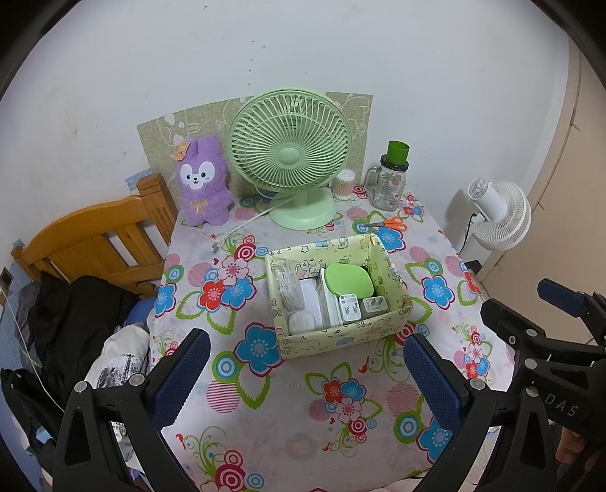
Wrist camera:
Operator: How much distance separates the camera from the green case at (350, 283)? A rough figure will do.
Robot: The distance between the lens and the green case at (350, 283) is 0.40m.
Operator: Can you tell how far the flowered cloth at (341, 401) is from the camera? A rough figure will do.
Robot: The camera is separated from the flowered cloth at (341, 401) by 0.31m.
Operator: Camera-to-spot at (193, 319) range? A rough figure will do.
Robot: Looking through the camera, the spot at (193, 319) is about 0.40m away.
Operator: Between the green case at (350, 283) and the flowered cloth at (341, 401), what's the distance? A rough figure will do.
Robot: The direct distance between the green case at (350, 283) and the flowered cloth at (341, 401) works out to 0.20m.
Operator: Range to the spot at (336, 143)? A rough figure will do.
Robot: The distance from the camera to the spot at (336, 143) is 0.35m.
Operator: For the spot at (198, 132) and the spot at (257, 329), which is farther from the camera?
Robot: From the camera's viewpoint, the farther of the spot at (198, 132) and the spot at (257, 329) is the spot at (198, 132).
Operator: what is distance between the spot at (499, 287) and the spot at (336, 143)
A rough figure will do.
Robot: As the crow flies, the spot at (499, 287) to the spot at (336, 143) is 1.49m.
